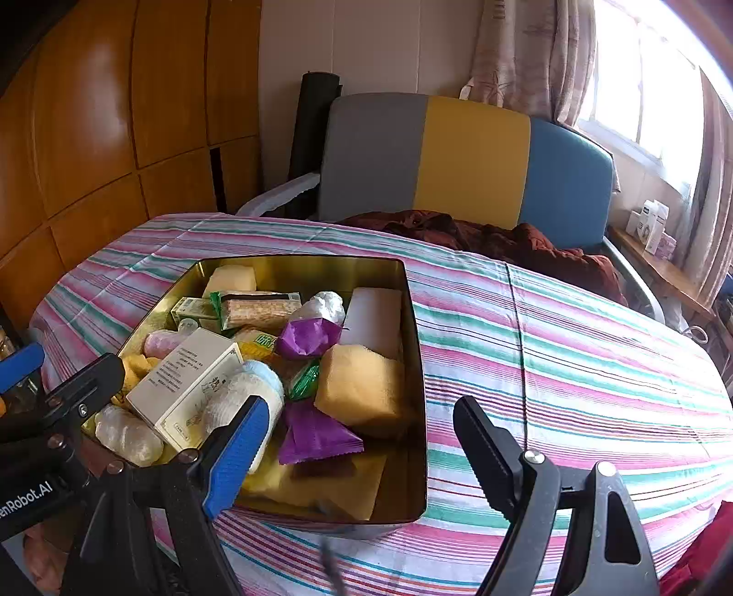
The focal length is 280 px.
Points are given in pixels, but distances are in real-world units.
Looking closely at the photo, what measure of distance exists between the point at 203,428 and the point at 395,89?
1346 mm

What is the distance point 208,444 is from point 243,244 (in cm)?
47.8

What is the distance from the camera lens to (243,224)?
1.828 feet

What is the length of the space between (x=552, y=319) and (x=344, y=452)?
0.351 meters

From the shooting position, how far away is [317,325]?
0.227m

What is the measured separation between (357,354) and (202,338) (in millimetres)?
133

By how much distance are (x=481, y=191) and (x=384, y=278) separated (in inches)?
28.92

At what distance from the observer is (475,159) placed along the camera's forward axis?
78.8 cm

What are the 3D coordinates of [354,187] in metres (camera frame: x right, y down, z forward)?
(-0.023, -0.499, 0.977)

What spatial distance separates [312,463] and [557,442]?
0.224 metres

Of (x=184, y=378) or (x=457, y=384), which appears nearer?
(x=184, y=378)

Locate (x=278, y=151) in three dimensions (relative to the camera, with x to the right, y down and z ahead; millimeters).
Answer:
(-436, -899, 1254)

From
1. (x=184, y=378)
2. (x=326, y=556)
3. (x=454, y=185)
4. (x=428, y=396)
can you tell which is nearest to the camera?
(x=326, y=556)

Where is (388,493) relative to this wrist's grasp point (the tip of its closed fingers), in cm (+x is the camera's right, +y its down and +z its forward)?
(1.9, 9.0, 4.9)

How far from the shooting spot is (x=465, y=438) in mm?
94

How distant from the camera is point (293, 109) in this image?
1090 millimetres

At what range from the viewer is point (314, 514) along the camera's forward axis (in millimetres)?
163

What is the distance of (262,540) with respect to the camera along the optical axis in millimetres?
140

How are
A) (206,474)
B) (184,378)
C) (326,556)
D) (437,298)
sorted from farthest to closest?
1. (437,298)
2. (184,378)
3. (326,556)
4. (206,474)

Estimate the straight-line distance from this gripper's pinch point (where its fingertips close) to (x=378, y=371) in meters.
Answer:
0.075

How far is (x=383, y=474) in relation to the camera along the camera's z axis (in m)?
0.190

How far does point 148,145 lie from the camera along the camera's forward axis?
637mm

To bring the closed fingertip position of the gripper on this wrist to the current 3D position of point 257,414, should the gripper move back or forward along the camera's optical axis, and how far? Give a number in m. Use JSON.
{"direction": "back", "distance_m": 0.027}

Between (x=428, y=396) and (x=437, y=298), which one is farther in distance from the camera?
(x=437, y=298)

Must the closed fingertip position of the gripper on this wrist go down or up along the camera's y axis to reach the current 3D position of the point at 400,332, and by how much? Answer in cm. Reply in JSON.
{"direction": "up", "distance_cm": 2.5}

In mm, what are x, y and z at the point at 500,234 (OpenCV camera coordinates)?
(423, -260, 747)

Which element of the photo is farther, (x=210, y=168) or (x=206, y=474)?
(x=210, y=168)
